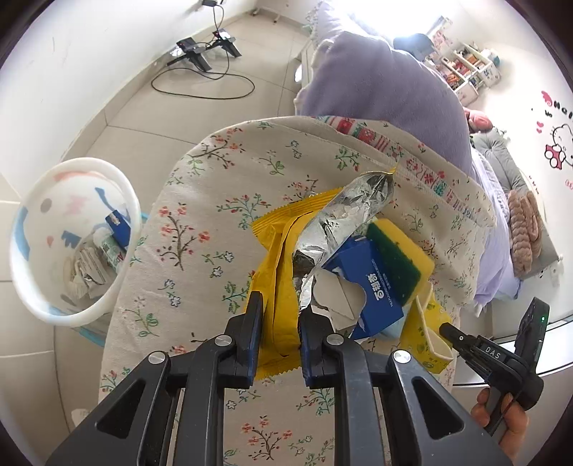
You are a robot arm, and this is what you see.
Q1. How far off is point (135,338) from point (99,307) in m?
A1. 0.049 meters.

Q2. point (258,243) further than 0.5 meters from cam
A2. No.

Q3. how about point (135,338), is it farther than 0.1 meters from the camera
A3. Yes.

